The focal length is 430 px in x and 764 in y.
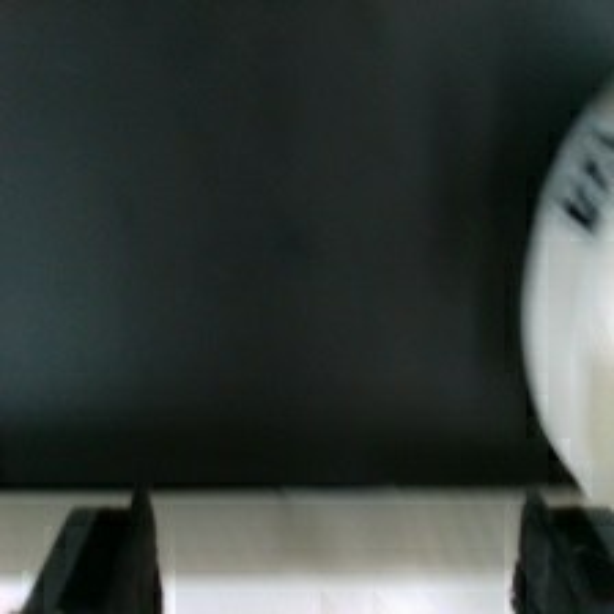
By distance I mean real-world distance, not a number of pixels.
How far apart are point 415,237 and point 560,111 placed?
5.9cm

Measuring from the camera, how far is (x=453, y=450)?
18.9 centimetres

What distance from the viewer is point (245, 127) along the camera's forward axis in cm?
15.9

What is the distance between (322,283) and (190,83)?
0.211ft

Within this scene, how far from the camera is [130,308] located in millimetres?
170

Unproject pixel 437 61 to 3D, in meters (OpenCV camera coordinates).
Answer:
(0.046, -0.049, 0.158)

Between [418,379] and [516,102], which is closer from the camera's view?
[516,102]

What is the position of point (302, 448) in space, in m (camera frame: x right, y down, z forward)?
(-0.004, 0.035, 0.185)

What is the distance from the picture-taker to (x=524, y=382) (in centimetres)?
18.4

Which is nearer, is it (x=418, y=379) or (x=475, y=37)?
(x=475, y=37)

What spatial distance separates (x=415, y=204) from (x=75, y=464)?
152 millimetres

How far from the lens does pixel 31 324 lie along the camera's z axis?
0.17m

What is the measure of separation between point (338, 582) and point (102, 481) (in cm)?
10.2

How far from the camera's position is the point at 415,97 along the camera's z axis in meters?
0.16

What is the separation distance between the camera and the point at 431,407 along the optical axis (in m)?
0.18

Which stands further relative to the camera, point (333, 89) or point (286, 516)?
point (286, 516)

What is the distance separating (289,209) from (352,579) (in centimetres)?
8.3

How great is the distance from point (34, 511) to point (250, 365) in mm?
96

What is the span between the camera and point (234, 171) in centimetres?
16.2

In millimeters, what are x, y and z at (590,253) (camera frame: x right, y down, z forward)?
(103, -10, 160)

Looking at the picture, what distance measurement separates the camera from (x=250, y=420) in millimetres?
182
